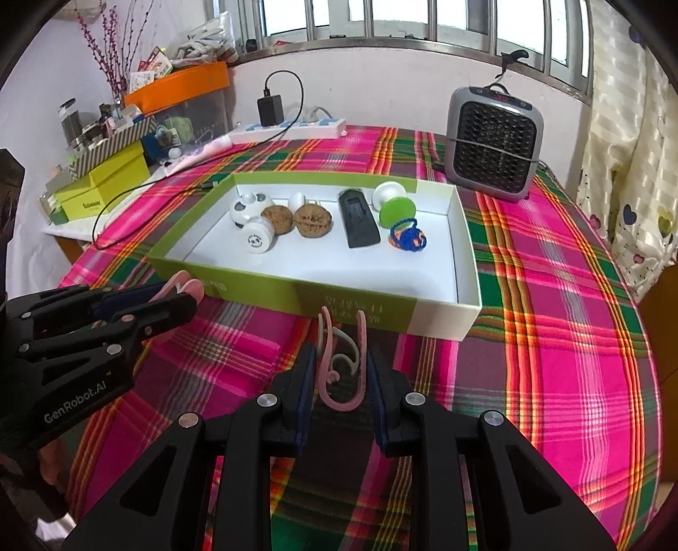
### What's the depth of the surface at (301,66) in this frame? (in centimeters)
~45.9 cm.

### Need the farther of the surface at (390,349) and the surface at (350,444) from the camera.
The surface at (390,349).

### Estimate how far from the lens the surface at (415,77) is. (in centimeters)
~42.2 cm.

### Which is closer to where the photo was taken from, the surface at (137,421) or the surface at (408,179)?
The surface at (137,421).

